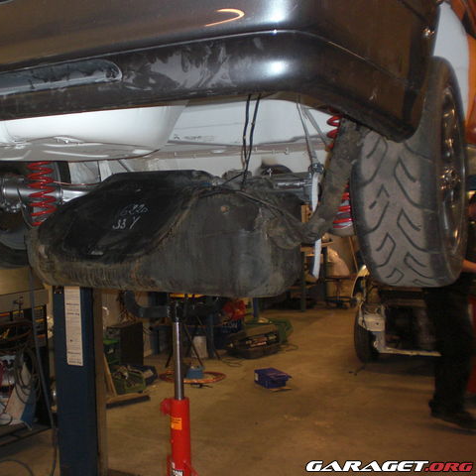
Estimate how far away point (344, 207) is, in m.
1.790
